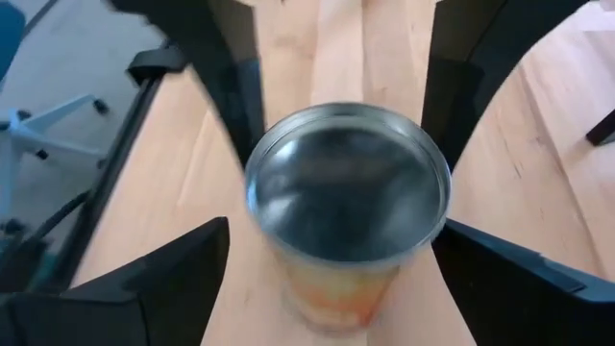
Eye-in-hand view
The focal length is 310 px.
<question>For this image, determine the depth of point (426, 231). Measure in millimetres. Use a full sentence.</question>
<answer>Along the camera's viewing axis, point (426, 231) is 88 mm out.</answer>
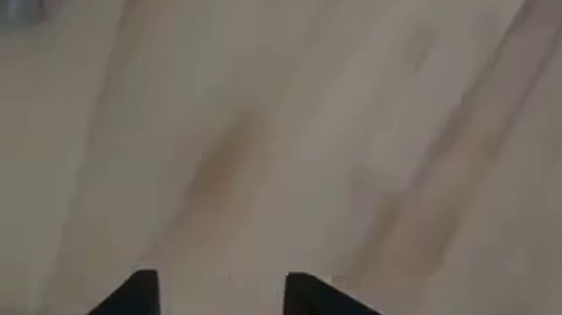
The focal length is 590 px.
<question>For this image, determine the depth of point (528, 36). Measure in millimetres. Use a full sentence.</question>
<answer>Along the camera's viewing axis, point (528, 36) is 549 mm out.</answer>
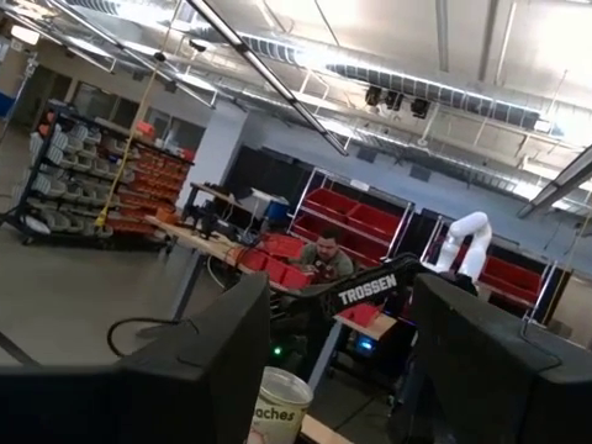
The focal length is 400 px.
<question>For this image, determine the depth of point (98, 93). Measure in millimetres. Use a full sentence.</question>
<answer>Along the camera's viewing axis, point (98, 93) is 5026 mm out.</answer>
